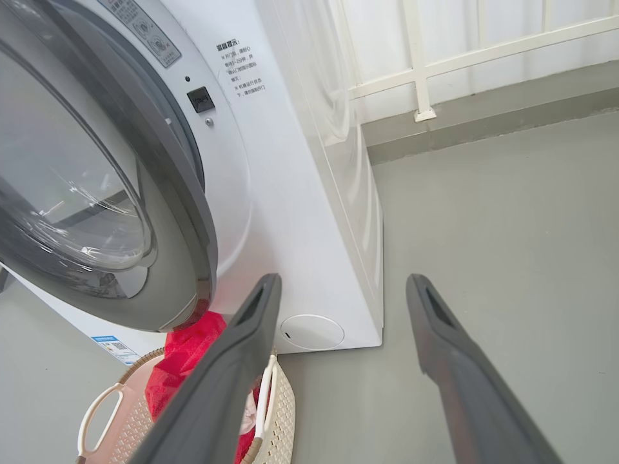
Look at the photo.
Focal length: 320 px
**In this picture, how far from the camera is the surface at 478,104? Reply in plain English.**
1.017 m or so.

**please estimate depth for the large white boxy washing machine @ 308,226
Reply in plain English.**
I'd say 0.388 m.

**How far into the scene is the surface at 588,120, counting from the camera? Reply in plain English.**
Maybe 0.843 m.

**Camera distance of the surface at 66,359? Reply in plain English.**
That's 0.863 m.

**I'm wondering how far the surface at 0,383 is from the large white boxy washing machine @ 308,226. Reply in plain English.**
Roughly 1.089 m.

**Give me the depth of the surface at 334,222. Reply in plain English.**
Around 0.379 m.

